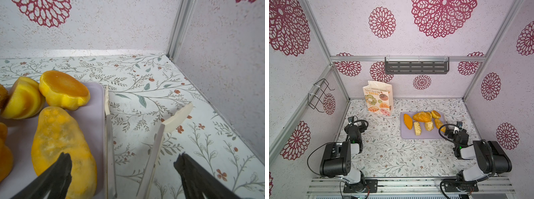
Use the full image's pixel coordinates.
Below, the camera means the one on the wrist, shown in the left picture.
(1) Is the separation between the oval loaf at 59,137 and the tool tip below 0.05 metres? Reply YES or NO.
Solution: NO
